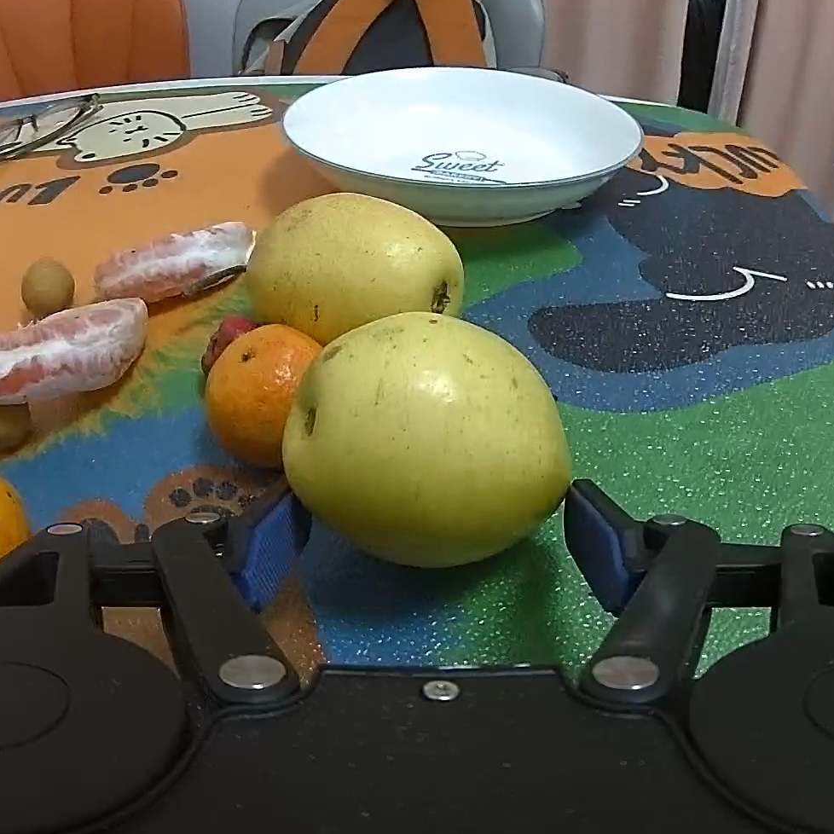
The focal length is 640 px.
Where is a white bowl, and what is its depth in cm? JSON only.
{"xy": [466, 148], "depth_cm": 38.5}
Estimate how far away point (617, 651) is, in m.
0.061
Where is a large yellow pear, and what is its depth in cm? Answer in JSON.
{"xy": [424, 433], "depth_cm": 11.3}
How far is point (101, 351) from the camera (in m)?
0.198
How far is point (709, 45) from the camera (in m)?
1.459
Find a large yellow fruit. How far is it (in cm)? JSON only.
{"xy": [338, 260], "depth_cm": 19.3}
